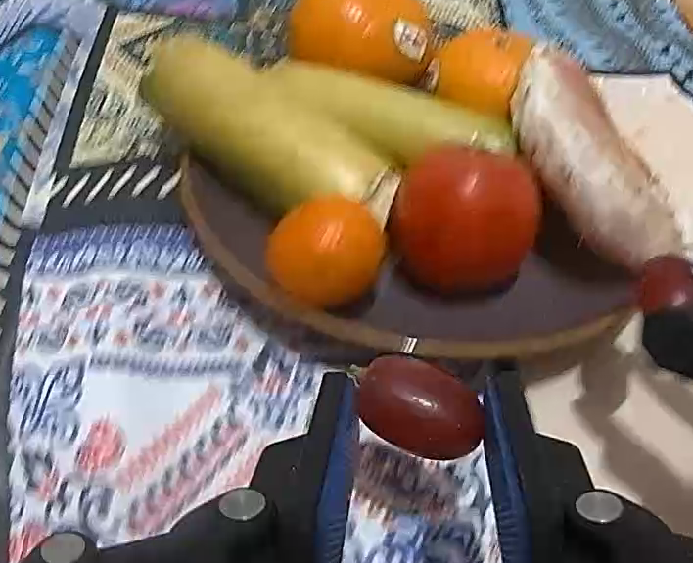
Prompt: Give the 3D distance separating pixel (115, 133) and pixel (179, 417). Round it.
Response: about 13 cm

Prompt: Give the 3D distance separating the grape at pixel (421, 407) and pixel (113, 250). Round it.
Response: about 14 cm

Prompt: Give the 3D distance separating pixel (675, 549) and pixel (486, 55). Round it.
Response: about 22 cm

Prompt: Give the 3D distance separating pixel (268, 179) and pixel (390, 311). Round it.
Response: about 6 cm

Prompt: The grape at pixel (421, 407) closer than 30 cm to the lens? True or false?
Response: true

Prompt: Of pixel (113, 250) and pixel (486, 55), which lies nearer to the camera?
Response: pixel (113, 250)

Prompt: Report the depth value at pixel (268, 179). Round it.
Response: about 20 cm

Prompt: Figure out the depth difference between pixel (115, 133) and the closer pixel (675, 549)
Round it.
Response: about 18 cm

